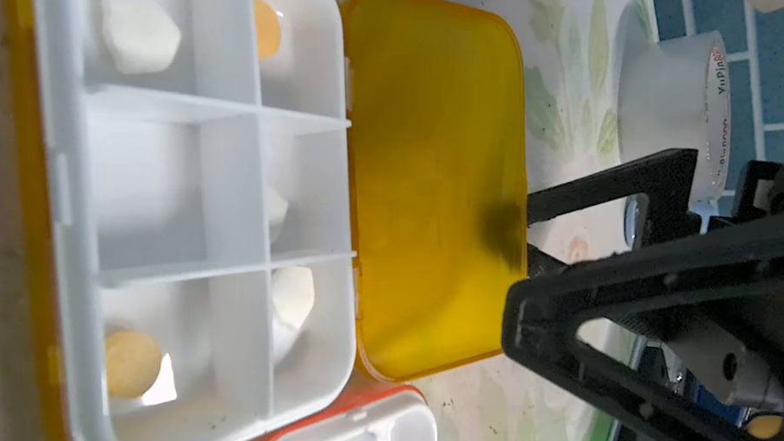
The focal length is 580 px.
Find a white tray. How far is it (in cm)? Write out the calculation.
Location: (166, 148)
Opposite edges: (49, 181), (345, 159)
Apparent span = √((345 − 49)² + (181 − 159)²) = 297 px
Actual span ≈ 5.6 cm
Depth = focal length × actual span ÷ apparent span = 580 × 5.6 ÷ 297 = 10.9 cm
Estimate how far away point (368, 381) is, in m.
0.153
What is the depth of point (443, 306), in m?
0.162
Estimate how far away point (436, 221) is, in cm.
15.9
